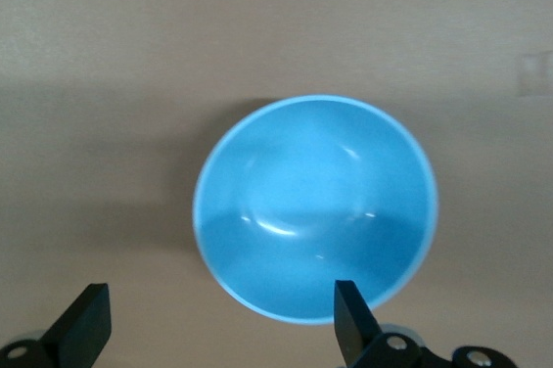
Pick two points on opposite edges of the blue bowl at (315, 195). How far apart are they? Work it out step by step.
True span ≈ 13.8 cm
Opposite edges: (199, 247), (429, 169)
Apparent span = √((429 - 199)² + (247 - 169)²) = 243 px
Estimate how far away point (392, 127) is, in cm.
21.3
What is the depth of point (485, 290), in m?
0.28
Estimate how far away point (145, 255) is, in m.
0.28
